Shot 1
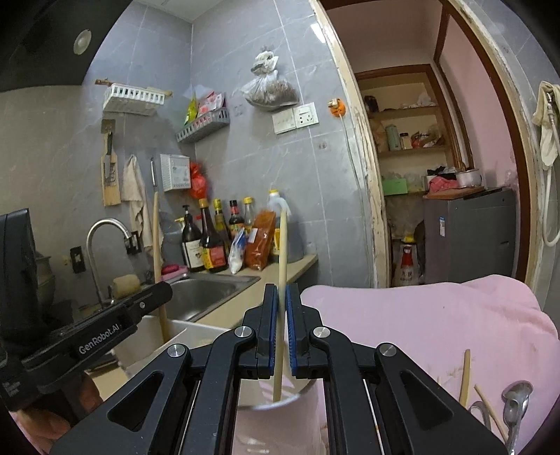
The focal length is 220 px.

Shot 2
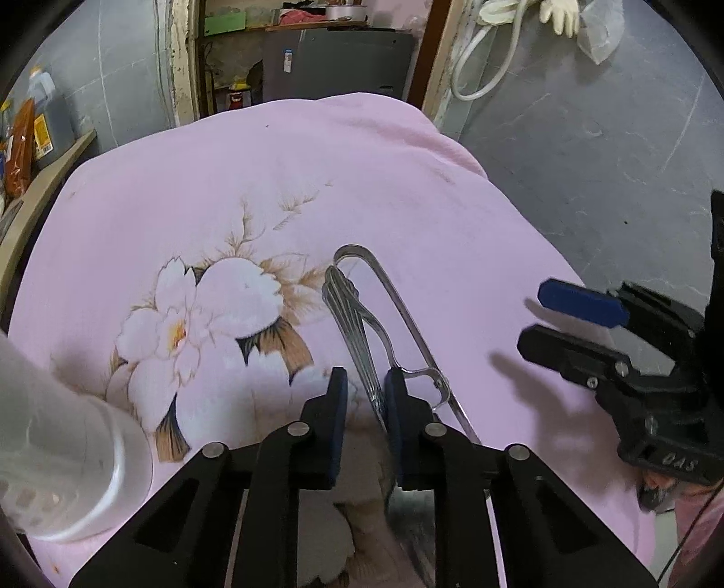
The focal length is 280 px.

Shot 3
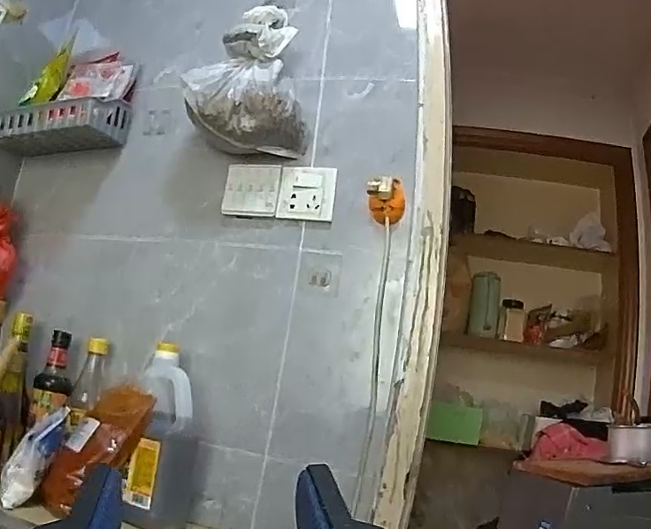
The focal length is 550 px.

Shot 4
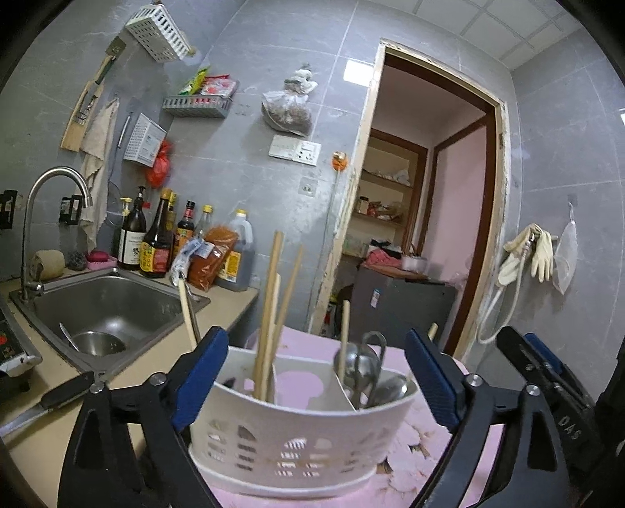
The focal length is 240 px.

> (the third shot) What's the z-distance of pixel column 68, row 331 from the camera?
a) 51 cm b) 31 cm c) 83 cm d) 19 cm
c
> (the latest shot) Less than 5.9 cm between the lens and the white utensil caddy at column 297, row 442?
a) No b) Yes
a
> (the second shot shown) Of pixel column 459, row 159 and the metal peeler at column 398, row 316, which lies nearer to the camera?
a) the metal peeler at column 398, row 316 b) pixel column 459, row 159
a
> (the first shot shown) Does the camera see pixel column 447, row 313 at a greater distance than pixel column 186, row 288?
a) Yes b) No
b
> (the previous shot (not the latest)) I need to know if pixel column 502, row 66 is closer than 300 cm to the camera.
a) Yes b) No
a
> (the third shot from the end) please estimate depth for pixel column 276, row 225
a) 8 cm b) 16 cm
b
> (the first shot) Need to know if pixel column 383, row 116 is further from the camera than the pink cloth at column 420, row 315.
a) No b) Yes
b
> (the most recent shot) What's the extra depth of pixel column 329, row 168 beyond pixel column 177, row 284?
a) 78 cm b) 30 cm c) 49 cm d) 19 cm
d
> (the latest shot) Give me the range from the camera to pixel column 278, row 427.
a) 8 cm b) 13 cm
b
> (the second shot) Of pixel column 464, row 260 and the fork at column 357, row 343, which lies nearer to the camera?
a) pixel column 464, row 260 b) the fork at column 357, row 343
b
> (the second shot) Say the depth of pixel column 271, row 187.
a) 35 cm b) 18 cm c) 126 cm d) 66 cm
b
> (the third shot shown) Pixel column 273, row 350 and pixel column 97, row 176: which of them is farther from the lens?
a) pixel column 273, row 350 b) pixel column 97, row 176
b
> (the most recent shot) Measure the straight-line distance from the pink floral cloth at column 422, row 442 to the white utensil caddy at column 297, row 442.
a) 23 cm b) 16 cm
a
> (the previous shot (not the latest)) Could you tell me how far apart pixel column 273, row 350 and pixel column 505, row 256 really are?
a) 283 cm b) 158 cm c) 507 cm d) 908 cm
b
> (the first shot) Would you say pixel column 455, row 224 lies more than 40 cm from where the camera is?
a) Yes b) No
a
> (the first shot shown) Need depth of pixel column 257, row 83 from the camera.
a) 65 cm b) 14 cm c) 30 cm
a
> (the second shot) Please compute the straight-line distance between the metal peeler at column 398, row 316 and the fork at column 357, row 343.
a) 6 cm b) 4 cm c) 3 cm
c
